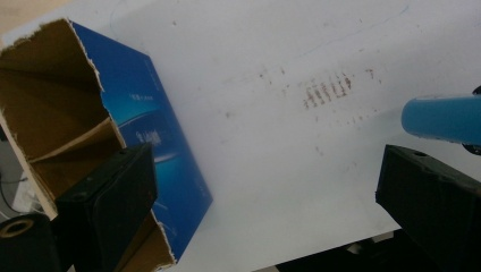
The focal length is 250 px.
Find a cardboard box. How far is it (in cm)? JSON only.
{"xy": [85, 107], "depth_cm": 33.9}
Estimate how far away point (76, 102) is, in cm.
32.6
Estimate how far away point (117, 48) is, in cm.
28.5
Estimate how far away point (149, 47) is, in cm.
37.2
